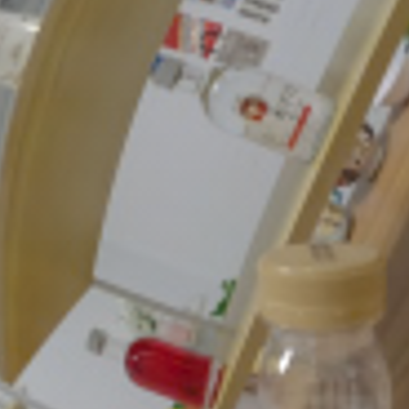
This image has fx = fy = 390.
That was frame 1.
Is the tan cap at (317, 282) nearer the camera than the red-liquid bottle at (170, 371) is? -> Yes.
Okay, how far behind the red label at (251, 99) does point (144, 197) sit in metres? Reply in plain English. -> Depth difference is 1.980 m.
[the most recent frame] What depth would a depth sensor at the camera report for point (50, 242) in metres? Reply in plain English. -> Roughly 0.294 m from the viewpoint.
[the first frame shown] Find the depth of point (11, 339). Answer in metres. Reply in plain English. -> 0.253 m, roughly.
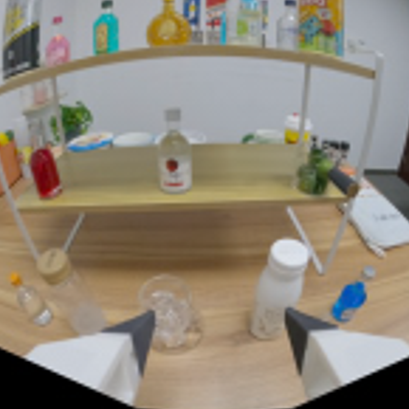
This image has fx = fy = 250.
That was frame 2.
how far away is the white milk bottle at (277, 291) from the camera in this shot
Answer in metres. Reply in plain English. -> That's 0.231 m.
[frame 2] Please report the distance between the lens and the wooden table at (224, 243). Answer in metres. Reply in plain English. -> 0.455 m.
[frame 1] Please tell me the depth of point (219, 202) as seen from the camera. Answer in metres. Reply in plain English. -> It's about 2.102 m away.
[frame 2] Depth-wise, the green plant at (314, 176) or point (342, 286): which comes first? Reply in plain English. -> It looks like the green plant at (314, 176) is nearer.
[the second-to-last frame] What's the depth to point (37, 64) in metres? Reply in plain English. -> Somewhere near 0.189 m.
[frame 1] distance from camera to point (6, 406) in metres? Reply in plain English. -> Its depth is about 0.965 m.
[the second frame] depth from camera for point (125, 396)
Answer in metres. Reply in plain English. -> It's roughly 0.074 m from the lens.
